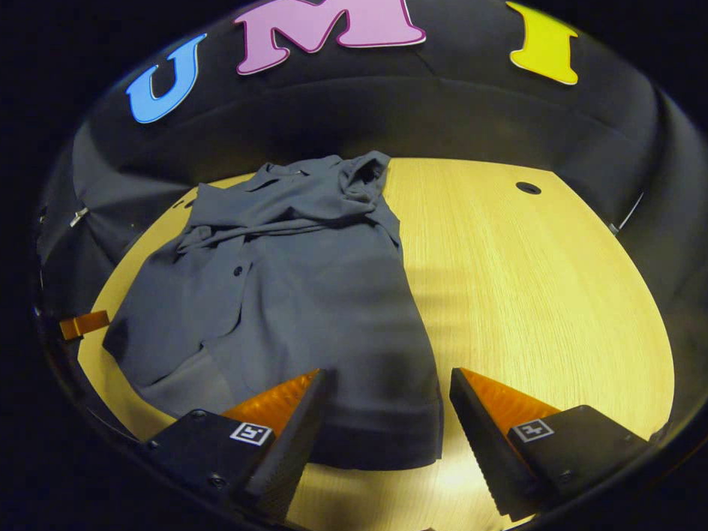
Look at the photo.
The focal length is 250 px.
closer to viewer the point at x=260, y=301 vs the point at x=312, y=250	point at x=260, y=301
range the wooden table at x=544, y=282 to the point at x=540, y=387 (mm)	143
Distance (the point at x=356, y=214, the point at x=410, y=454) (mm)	309
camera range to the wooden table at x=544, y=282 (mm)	216
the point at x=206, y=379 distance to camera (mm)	181
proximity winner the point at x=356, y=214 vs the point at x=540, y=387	point at x=540, y=387
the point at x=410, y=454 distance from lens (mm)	117
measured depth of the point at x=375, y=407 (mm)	151
